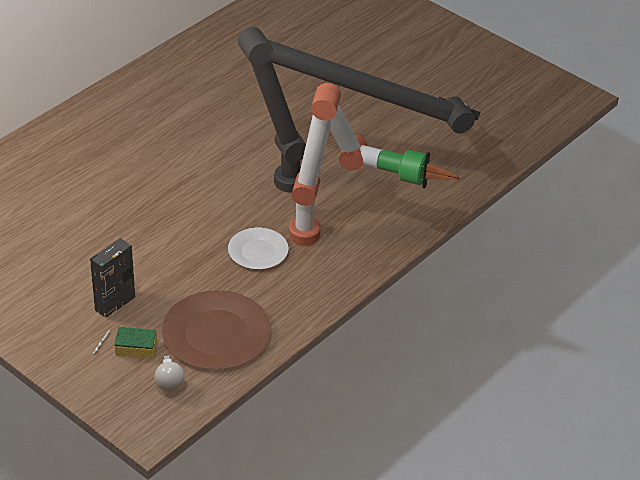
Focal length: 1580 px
Depth of the plate located at (258,248) from the viewer?
Answer: roughly 384 cm
Looking at this photo, what's the depth of pixel (425,453)?
Answer: roughly 421 cm
What distance separates the sponge located at (135,342) from the camera?
Answer: roughly 355 cm
How far are the ball located at (169,376) and the sponge located at (135,342) from each other?
Answer: roughly 15 cm
Please tell me whether pixel (410,102) or pixel (482,32) is farther from the camera.
Answer: pixel (482,32)
Depth reading at pixel (126,287)?
Answer: roughly 366 cm
